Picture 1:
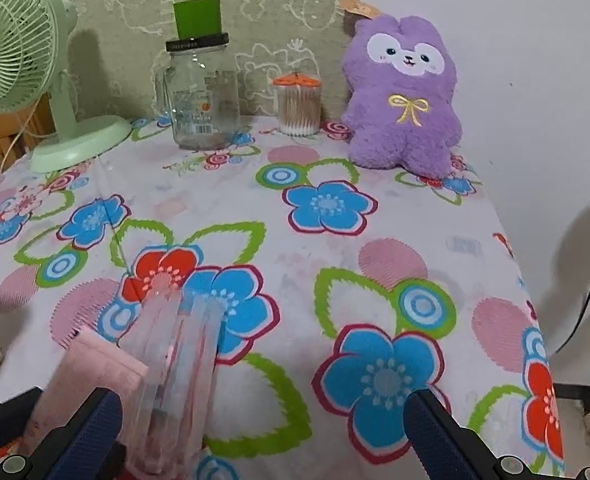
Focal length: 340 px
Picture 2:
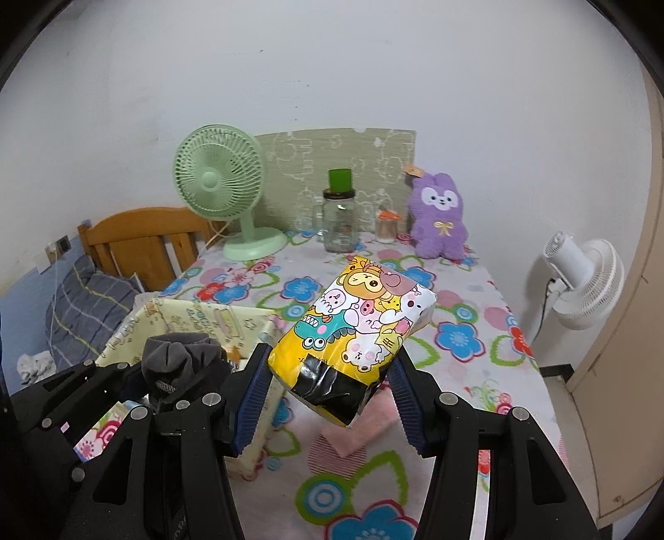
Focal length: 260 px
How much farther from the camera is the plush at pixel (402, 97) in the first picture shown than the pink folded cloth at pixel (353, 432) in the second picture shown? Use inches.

3.8

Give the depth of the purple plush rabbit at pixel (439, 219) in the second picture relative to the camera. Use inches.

20.3

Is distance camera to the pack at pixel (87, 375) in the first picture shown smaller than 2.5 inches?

nope

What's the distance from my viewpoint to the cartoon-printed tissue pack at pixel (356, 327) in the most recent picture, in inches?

4.2

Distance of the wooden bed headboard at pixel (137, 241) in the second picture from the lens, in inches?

31.3

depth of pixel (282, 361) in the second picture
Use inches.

4.1

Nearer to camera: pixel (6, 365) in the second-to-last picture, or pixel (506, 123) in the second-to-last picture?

pixel (6, 365) in the second-to-last picture

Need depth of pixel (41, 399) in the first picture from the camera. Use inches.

4.1

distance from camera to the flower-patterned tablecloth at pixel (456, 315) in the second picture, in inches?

15.0

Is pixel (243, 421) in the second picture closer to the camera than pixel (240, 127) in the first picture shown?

yep

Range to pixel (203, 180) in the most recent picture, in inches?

17.1

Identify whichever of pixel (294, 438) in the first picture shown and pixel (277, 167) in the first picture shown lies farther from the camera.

pixel (277, 167) in the first picture shown

